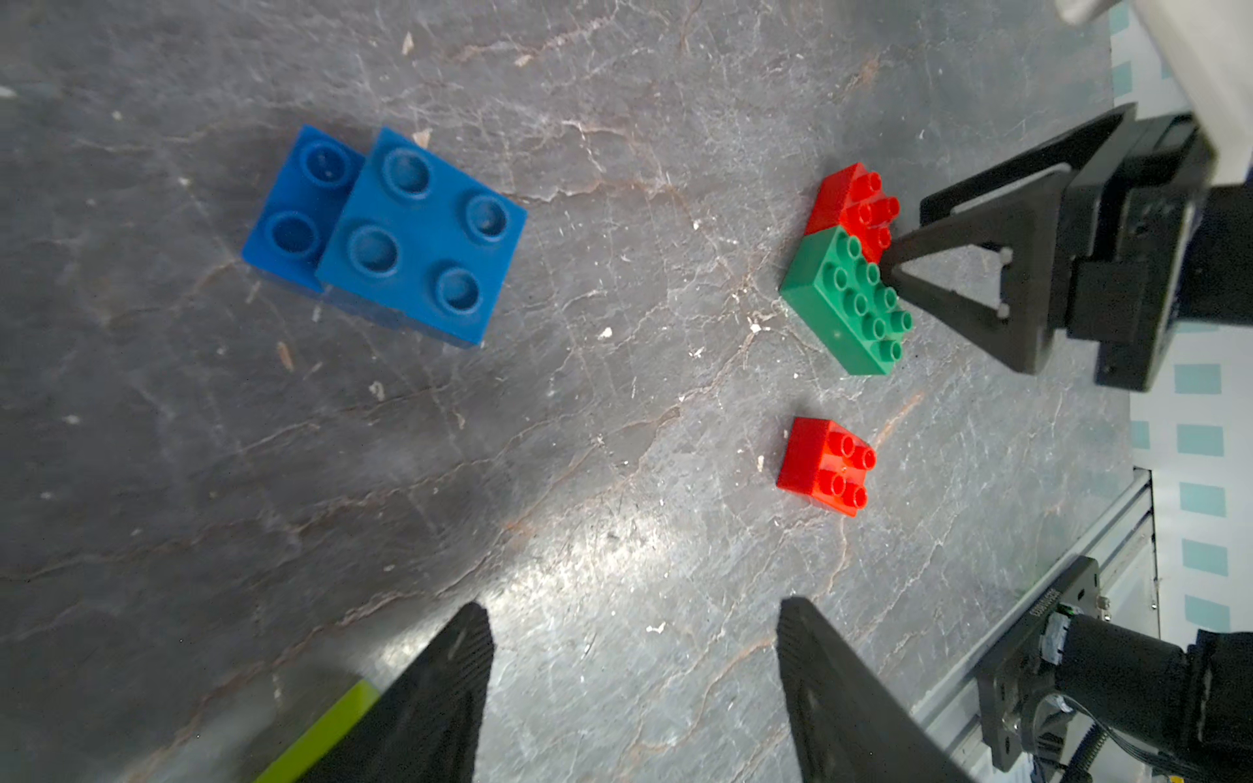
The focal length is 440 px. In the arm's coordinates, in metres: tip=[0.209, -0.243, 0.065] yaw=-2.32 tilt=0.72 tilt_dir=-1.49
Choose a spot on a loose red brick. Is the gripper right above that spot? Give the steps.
Loose red brick: pixel (823, 464)
Where the gripper would land: (544, 554)
Offset right in the image ≈ 0.114 m
Offset up in the image ≈ 0.021 m
Image right, in the arm's axes = (cos(yaw), sin(yaw)) = (cos(-2.32), sin(-2.32)) = (-0.681, -0.732)
Image up, in the arm's axes = (-sin(yaw), cos(yaw)) = (0.732, -0.681)
Move = offset right · image right + offset up · image up = 0.114 · (-0.681, -0.732) + 0.021 · (0.732, -0.681) = (-0.062, -0.098) m
Goal = tip + move = (0.209, -0.243) + (-0.062, -0.098) = (0.147, -0.341) m
Length of the move = √((-0.062)² + (-0.098)²) = 0.116 m
Lined up (within 0.02 m)? 0.116 ≥ 0.02, so no
